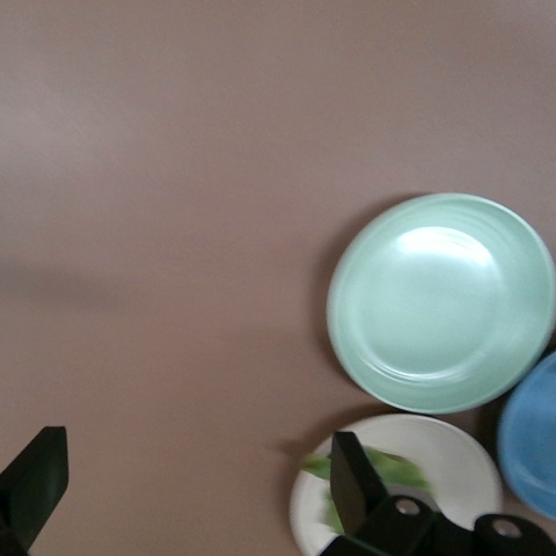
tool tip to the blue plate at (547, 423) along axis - 25.7 cm.
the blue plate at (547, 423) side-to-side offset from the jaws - Right 31.7 cm.
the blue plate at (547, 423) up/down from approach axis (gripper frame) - Down 9.6 cm.
